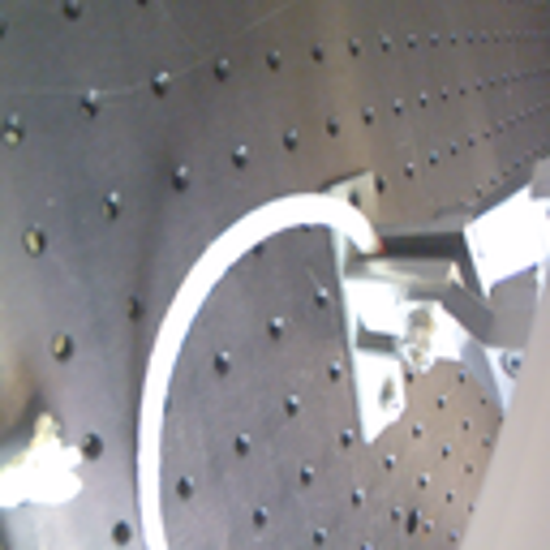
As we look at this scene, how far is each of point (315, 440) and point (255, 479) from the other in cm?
3.1

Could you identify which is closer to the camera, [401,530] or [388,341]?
[388,341]

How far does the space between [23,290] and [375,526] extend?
6.93 inches

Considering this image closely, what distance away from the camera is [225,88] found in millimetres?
157

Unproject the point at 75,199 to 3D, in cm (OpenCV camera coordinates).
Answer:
(-5.8, -1.7, 12.5)

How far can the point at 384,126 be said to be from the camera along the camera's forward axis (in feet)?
0.690

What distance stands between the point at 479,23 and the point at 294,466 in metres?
0.259

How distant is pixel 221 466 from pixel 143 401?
41mm

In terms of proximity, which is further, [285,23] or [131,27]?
[285,23]

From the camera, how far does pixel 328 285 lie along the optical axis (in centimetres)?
18.6

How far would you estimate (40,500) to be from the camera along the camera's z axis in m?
0.117

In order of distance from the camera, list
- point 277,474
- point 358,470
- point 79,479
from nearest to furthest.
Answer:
point 79,479 < point 277,474 < point 358,470

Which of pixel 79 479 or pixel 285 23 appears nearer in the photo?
pixel 79 479

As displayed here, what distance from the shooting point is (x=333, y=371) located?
191 millimetres

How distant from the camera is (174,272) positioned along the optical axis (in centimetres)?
14.5

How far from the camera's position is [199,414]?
150 mm

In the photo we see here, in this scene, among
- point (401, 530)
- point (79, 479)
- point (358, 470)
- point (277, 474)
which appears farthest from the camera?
point (401, 530)

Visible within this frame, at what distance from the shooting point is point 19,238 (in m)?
0.115

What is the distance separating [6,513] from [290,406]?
4.27 inches

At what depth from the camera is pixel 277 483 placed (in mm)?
169

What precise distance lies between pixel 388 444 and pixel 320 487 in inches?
1.84

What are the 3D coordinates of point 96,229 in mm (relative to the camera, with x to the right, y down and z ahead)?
(-53, -10, 129)

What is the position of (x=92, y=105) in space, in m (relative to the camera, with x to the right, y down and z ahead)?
(-0.056, -0.040, 0.131)
